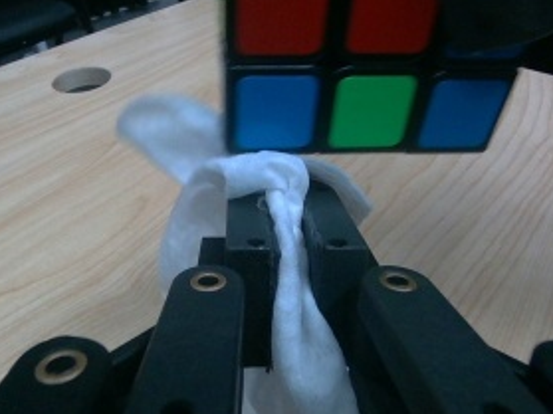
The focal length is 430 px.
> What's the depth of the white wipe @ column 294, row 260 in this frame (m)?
The white wipe @ column 294, row 260 sits about 0.087 metres away.
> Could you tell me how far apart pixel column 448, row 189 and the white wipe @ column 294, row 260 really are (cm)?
About 19.7 centimetres, straight-line.
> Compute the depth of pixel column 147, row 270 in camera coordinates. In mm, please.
Somewhere near 205 millimetres.
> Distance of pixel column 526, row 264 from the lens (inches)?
8.5 inches.
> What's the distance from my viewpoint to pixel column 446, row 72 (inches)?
Maybe 3.2 inches.
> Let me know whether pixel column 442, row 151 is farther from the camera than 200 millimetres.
No.
